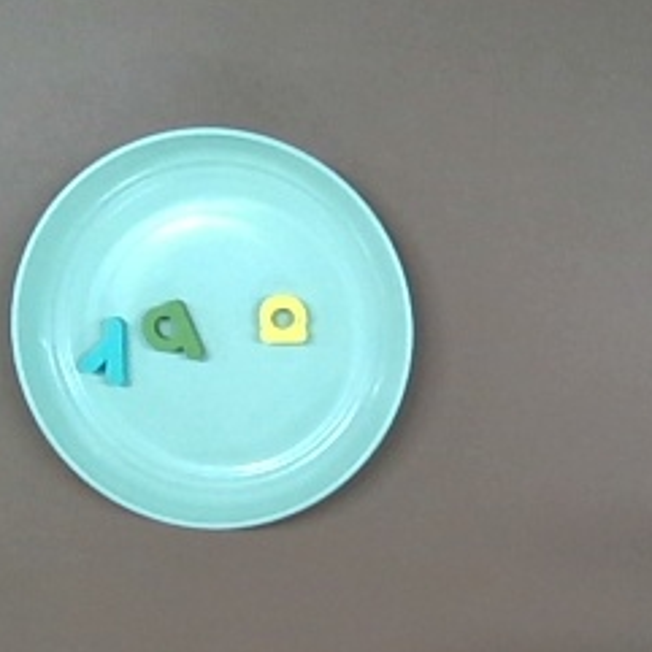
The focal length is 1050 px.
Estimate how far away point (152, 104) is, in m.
0.524
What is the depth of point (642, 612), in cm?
58.0
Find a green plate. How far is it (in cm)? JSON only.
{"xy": [220, 447], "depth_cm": 54.9}
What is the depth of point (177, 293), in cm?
53.6
